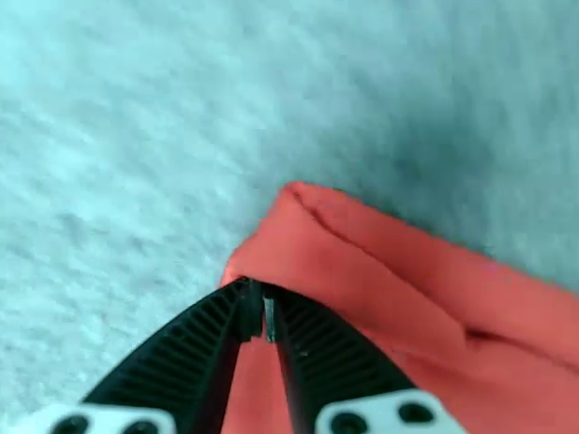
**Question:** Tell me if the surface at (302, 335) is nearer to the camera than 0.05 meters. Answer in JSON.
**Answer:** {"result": false}

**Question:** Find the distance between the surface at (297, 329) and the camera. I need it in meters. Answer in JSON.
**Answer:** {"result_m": 0.101}

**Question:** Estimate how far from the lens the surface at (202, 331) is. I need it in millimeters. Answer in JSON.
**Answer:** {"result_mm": 100}

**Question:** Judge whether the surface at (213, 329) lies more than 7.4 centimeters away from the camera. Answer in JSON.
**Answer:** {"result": true}

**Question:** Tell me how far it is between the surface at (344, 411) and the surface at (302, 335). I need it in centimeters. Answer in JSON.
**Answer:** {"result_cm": 2.5}

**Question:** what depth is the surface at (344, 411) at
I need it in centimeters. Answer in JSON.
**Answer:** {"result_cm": 7.5}

